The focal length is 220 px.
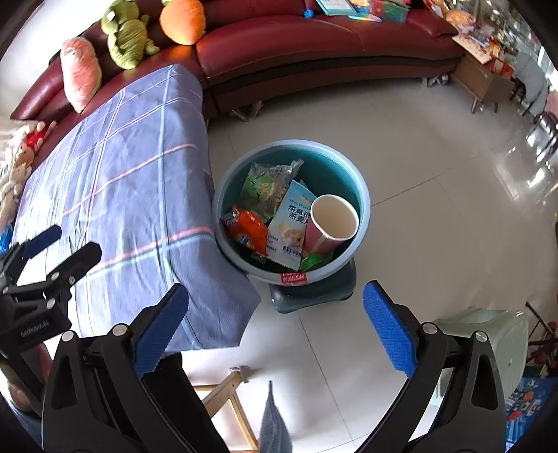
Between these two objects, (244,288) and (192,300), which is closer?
(192,300)

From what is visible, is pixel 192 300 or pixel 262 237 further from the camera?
pixel 262 237

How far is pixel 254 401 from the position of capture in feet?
1.73

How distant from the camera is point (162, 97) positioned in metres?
0.36

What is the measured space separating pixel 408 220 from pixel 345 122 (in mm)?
549

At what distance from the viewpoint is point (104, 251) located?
23.4cm

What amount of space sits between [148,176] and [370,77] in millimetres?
1163

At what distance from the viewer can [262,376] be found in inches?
22.22

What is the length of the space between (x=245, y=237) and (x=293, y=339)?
46.8 centimetres

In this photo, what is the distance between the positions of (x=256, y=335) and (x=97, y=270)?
528 mm

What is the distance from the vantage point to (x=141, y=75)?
0.62 meters

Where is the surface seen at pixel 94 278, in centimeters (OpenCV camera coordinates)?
(-26.1, 7.6, 22.0)

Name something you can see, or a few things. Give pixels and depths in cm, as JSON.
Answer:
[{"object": "basin", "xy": [363, 195], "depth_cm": 28.4}, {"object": "white-and-blue snack packet", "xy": [288, 223], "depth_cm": 32.3}]

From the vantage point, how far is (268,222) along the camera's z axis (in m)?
0.33

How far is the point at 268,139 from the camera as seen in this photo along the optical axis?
91.3cm

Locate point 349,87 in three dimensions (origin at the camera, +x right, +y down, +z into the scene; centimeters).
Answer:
(43.9, -81.8, 102.2)

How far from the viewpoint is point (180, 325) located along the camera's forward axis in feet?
0.66

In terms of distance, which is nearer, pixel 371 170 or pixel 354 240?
pixel 354 240
